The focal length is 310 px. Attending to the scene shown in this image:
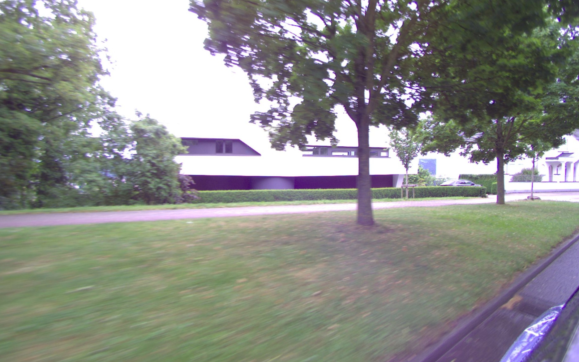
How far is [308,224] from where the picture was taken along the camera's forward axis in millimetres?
7166

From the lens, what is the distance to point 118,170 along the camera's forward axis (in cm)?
1464

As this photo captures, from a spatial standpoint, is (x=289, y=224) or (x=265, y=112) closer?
(x=265, y=112)

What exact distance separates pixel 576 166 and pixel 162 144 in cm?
4471

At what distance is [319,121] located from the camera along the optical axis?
8.67m

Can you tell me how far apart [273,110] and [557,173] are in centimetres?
4568

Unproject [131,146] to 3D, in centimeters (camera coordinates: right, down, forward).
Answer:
(-896, -187, 1734)

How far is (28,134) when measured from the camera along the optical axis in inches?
636

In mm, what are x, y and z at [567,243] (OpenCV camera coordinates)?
(5799, 1266, 6452)

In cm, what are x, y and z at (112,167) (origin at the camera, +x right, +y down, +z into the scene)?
(-876, -64, 1512)

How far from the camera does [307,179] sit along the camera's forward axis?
36862mm

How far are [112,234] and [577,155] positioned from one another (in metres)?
47.2

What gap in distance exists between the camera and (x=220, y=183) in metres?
32.5

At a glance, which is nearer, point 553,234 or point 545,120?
point 553,234

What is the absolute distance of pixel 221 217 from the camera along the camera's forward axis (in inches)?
342

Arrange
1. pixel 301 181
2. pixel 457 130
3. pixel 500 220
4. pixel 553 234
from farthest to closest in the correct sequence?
1. pixel 301 181
2. pixel 457 130
3. pixel 500 220
4. pixel 553 234

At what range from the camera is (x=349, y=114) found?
22.7ft

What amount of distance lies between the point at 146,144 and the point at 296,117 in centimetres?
1087

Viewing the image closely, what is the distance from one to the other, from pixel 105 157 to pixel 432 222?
14340mm

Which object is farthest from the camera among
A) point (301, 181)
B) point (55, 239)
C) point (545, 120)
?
point (301, 181)

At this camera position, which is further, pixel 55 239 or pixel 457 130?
pixel 457 130

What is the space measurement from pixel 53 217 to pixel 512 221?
12.9m

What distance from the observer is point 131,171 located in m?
15.4
